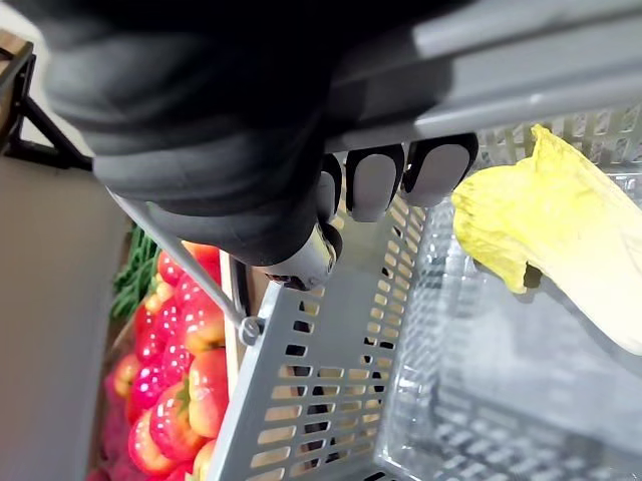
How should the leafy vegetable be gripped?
Gently, around its firm pale base
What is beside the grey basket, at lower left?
A pile of shiny red produce
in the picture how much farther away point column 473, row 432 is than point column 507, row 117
19.8 cm
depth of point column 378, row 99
6.8 cm
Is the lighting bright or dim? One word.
Bright
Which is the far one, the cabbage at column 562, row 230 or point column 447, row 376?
point column 447, row 376
